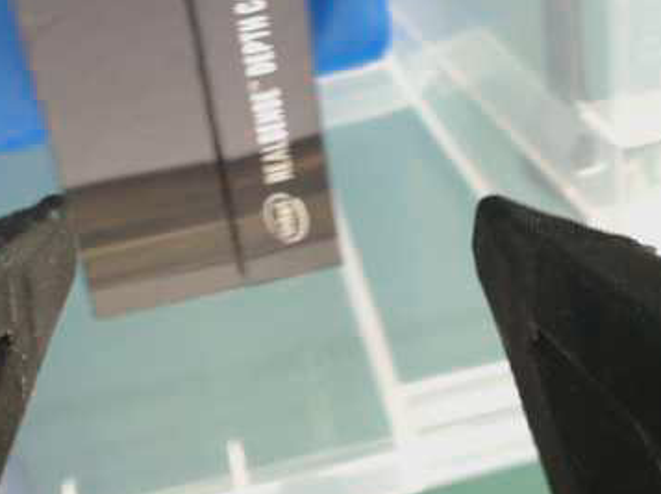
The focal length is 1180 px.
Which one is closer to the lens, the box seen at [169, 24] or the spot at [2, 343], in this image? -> The spot at [2, 343] is nearer the lens.
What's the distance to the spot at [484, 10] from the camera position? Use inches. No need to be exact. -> Roughly 11 in from the viewpoint.
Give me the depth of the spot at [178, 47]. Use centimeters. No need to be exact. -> Looks like 22 cm.
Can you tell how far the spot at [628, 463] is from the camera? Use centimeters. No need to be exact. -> Close to 13 cm.
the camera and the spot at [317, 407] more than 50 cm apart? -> no
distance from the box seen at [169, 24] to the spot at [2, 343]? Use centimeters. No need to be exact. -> Estimated: 9 cm.
